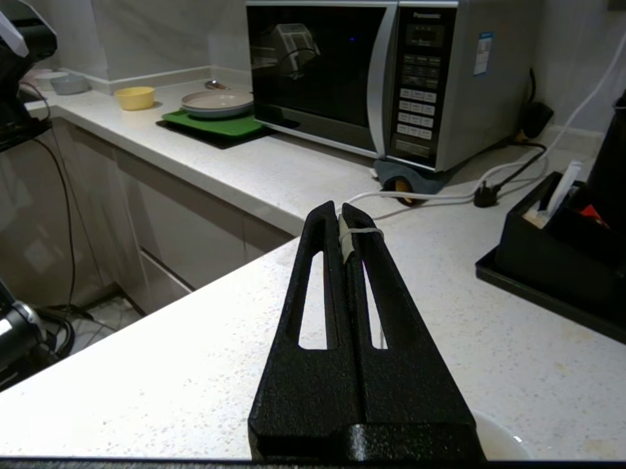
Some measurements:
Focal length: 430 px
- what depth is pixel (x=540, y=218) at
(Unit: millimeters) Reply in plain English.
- 489 mm from the camera.
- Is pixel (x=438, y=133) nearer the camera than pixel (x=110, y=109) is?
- yes
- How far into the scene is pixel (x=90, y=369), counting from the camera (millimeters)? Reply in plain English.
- About 397 mm.
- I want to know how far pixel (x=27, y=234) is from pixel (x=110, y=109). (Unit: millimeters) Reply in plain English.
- I get 541 mm.
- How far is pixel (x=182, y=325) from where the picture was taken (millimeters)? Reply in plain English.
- Estimated at 450 mm.
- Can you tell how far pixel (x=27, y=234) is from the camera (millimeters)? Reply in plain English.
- Maybe 1393 mm.
